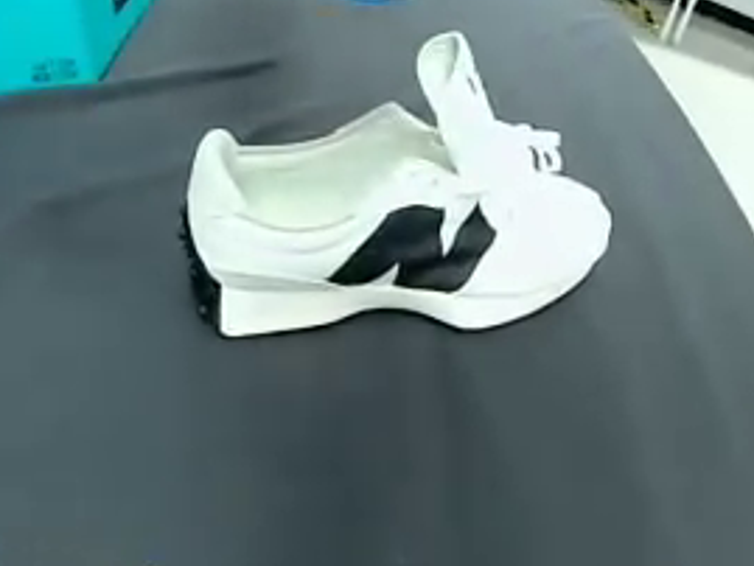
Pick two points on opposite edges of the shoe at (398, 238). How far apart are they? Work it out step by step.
Real size: about 12.9 cm
Edges: (375, 109), (412, 313)
Apparent size = sqrt((412 - 375)^2 + (313 - 109)^2) = 207 px
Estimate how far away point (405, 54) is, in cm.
57.2
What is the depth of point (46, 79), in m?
0.468
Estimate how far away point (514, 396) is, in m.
0.367
